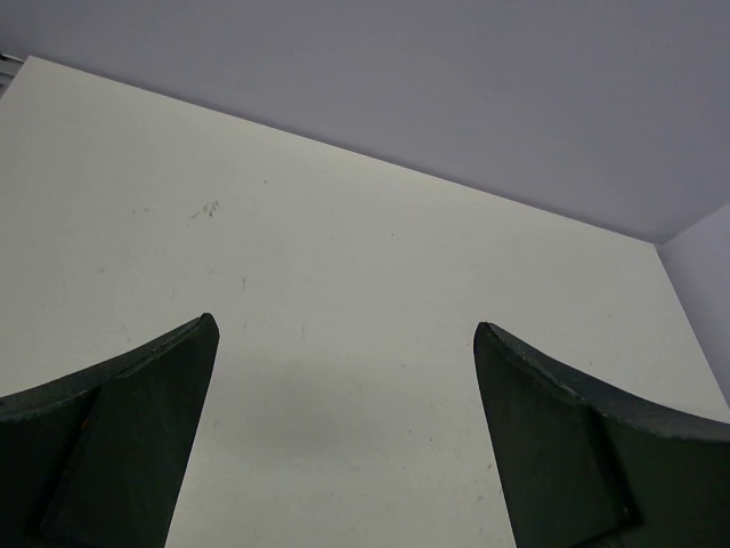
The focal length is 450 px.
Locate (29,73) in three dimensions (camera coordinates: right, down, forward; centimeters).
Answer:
(-40.2, -24.4, 53.1)

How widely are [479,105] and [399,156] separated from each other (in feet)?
0.468

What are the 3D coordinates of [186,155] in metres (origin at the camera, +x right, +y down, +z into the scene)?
(-0.223, -0.153, 0.560)

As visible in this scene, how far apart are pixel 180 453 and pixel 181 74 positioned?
58.4 cm

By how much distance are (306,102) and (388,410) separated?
42.4 centimetres

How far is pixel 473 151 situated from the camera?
703mm

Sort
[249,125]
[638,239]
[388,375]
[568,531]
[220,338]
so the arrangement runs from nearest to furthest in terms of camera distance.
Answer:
[568,531], [220,338], [388,375], [249,125], [638,239]

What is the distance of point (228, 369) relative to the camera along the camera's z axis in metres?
0.448

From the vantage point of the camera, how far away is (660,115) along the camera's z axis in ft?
2.151

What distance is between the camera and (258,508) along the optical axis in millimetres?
395

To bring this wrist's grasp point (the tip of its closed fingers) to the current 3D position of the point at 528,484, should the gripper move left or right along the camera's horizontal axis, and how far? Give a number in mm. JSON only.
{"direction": "right", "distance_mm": 44}

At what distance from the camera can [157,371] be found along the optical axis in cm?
10.7

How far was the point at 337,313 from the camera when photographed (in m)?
0.531

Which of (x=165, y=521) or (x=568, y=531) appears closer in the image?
(x=568, y=531)

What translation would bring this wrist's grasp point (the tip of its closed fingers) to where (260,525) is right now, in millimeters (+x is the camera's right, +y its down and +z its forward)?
(-84, 201, 240)

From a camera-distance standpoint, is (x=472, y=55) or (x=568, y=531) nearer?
(x=568, y=531)

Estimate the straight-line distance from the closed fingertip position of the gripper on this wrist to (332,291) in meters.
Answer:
0.395

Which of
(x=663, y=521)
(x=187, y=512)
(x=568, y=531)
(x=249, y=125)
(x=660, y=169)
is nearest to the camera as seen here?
(x=663, y=521)

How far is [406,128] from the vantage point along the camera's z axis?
2.174 ft

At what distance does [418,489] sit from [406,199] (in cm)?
40.4

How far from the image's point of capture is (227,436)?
41.5 cm

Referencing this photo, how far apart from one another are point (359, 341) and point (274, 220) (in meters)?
0.186

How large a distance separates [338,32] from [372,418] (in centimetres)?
45.6

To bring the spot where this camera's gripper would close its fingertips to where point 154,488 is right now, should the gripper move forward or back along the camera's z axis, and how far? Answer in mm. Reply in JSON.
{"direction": "back", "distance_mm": 43}

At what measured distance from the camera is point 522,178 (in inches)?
29.84

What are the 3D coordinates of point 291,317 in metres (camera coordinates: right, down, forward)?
(-0.081, 0.046, 0.504)

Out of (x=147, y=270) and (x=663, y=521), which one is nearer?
(x=663, y=521)
